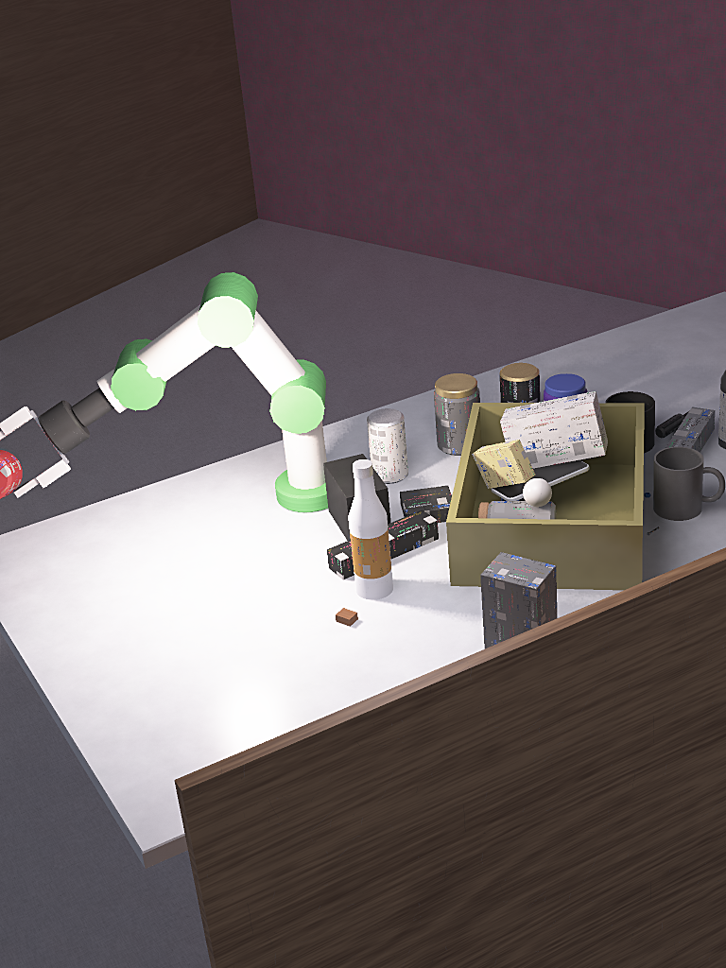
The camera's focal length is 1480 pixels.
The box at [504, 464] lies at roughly 2.4 metres from the camera.
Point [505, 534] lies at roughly 2.3 metres from the camera.
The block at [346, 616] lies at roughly 2.3 metres from the camera.
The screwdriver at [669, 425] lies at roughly 2.7 metres from the camera.
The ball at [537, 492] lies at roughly 2.4 metres from the camera.
